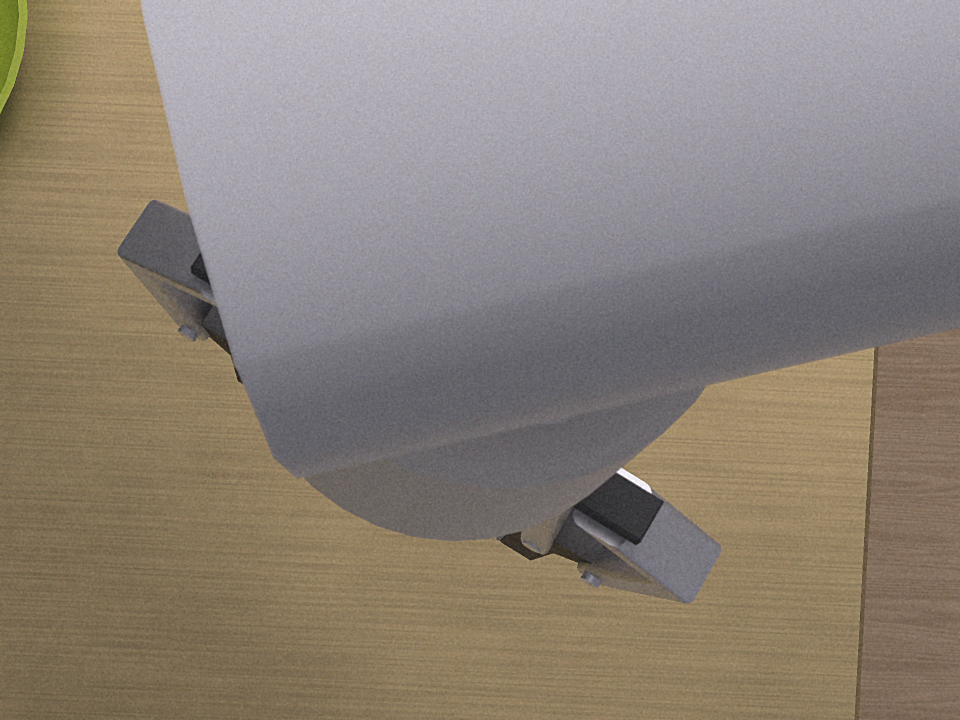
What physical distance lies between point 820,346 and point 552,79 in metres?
0.048

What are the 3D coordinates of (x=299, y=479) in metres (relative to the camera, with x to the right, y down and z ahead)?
(-0.066, 0.044, 0.738)

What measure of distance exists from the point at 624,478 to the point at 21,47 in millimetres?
375

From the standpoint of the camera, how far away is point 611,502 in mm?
399

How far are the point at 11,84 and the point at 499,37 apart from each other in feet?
1.786

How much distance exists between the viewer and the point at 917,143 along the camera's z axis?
0.618 ft

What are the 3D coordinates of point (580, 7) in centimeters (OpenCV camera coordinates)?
(0.9, -3.2, 18.3)

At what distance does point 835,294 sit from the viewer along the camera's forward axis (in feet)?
0.657

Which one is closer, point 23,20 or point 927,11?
point 927,11

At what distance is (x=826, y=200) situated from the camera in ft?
0.624

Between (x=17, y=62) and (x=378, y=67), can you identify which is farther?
(x=17, y=62)

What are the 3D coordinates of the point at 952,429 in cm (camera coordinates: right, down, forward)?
(32.3, 4.8, 137.9)

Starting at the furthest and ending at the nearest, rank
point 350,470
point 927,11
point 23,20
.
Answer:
point 23,20, point 350,470, point 927,11

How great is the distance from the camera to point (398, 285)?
19.0cm

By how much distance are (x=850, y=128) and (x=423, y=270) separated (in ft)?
0.137

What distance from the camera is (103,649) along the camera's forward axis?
2.430 feet

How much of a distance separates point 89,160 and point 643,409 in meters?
0.483

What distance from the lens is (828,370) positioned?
736 mm

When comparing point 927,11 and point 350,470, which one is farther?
point 350,470

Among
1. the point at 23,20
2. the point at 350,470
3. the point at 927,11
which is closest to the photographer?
the point at 927,11

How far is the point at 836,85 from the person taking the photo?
18.5 cm

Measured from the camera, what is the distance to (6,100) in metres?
0.699

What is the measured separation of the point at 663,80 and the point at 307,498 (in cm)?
56.6
